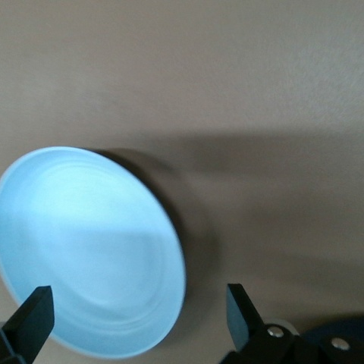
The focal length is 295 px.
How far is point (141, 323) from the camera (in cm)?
26.6
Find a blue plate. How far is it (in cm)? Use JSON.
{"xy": [88, 250], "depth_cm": 28.4}
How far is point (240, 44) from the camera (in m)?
0.199
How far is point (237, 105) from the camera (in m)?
0.207
